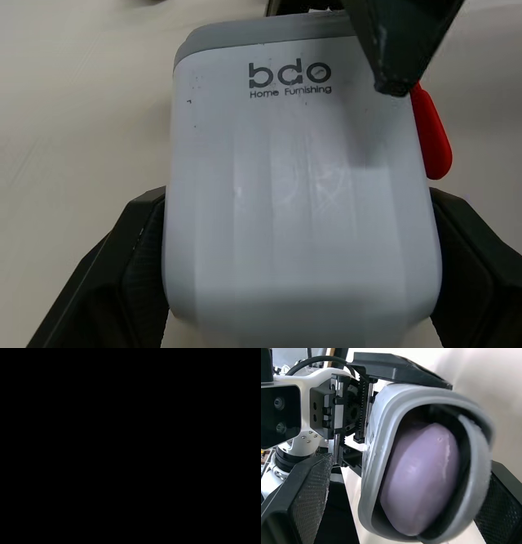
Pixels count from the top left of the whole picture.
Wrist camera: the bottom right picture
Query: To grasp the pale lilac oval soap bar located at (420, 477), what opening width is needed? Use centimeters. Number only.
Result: 2.4
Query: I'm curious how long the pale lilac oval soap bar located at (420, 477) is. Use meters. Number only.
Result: 0.041
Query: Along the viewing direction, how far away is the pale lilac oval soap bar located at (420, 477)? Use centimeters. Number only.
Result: 5.6
